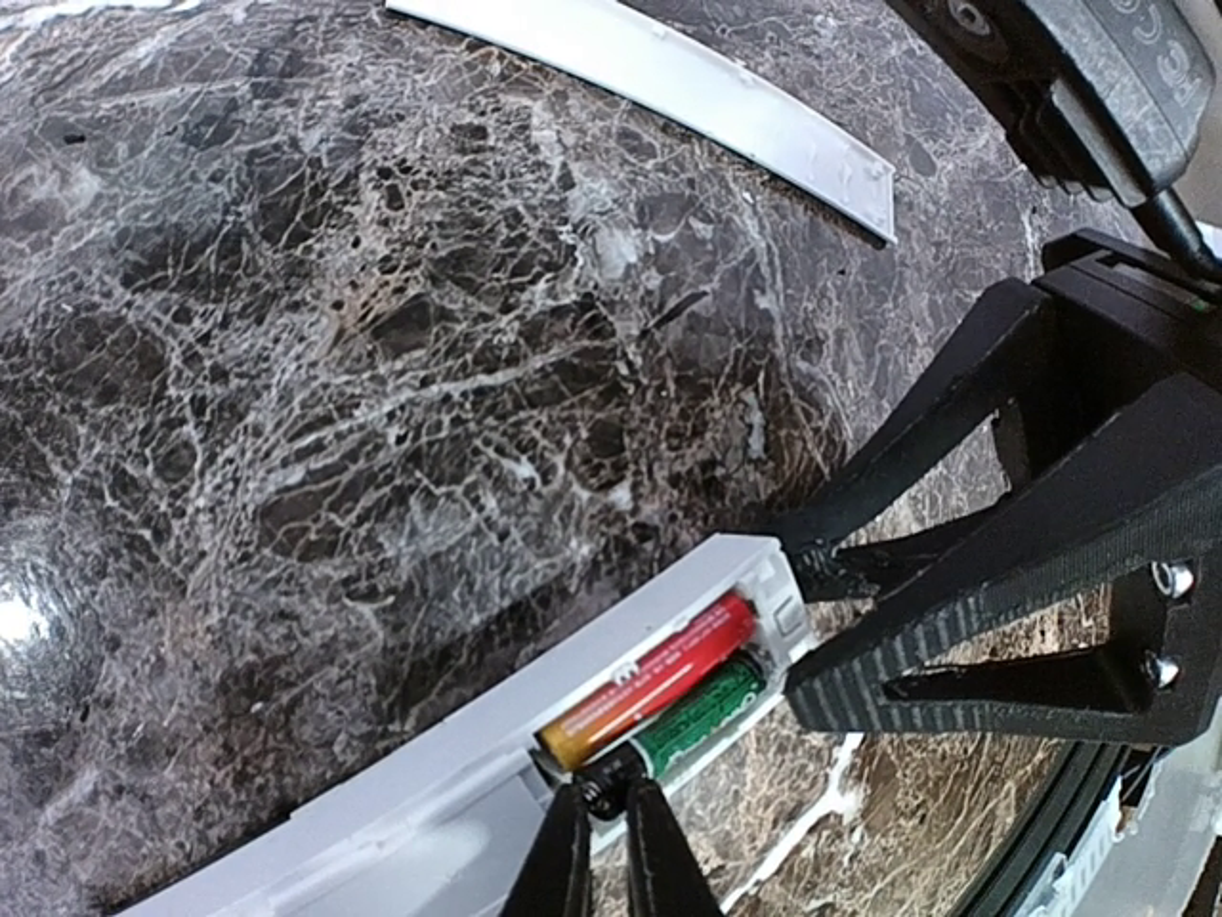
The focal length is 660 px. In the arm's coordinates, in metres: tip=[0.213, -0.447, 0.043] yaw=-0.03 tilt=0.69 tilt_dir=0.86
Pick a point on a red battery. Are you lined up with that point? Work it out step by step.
Red battery: pixel (676, 663)
Spot straight below the gripper: (542, 755)
Offset right in the image ≈ 0.015 m
Offset up in the image ≈ 0.020 m
Image right, in the arm's axes = (cos(yaw), sin(yaw)) = (cos(-0.03), sin(-0.03)) = (1.000, -0.030)
Image up, in the arm's axes = (-sin(yaw), cos(yaw)) = (0.030, 1.000)
Move = offset right * image right + offset up * image up = 0.015 * (1.000, -0.030) + 0.020 * (0.030, 1.000) = (0.016, 0.020) m
Goal = tip + move = (0.213, -0.447) + (0.016, 0.020) = (0.229, -0.427) m
Length of the move = sqrt(0.016^2 + 0.020^2) = 0.026 m
Lined up (within 0.02 m)? 0.026 >= 0.02, so no
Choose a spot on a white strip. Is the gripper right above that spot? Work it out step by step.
White strip: pixel (604, 42)
Spot straight below the gripper: (542, 755)
Offset right in the image ≈ 0.013 m
Offset up in the image ≈ 0.156 m
Image right, in the arm's axes = (cos(yaw), sin(yaw)) = (cos(-0.03), sin(-0.03)) = (1.000, -0.030)
Image up, in the arm's axes = (-sin(yaw), cos(yaw)) = (0.030, 1.000)
Move = offset right * image right + offset up * image up = 0.013 * (1.000, -0.030) + 0.156 * (0.030, 1.000) = (0.018, 0.156) m
Goal = tip + move = (0.213, -0.447) + (0.018, 0.156) = (0.231, -0.291) m
Length of the move = sqrt(0.018^2 + 0.156^2) = 0.157 m
Lined up (within 0.02 m)? 0.157 >= 0.02, so no
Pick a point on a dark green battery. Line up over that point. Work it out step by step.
Dark green battery: pixel (732, 688)
Spot straight below the gripper: (542, 755)
Offset right in the image ≈ 0.026 m
Offset up in the image ≈ 0.015 m
Image right, in the arm's axes = (cos(yaw), sin(yaw)) = (cos(-0.03), sin(-0.03)) = (1.000, -0.030)
Image up, in the arm's axes = (-sin(yaw), cos(yaw)) = (0.030, 1.000)
Move = offset right * image right + offset up * image up = 0.026 * (1.000, -0.030) + 0.015 * (0.030, 1.000) = (0.026, 0.014) m
Goal = tip + move = (0.213, -0.447) + (0.026, 0.014) = (0.239, -0.433) m
Length of the move = sqrt(0.026^2 + 0.014^2) = 0.030 m
Lined up already (within 0.02 m)? 0.030 >= 0.02, so no
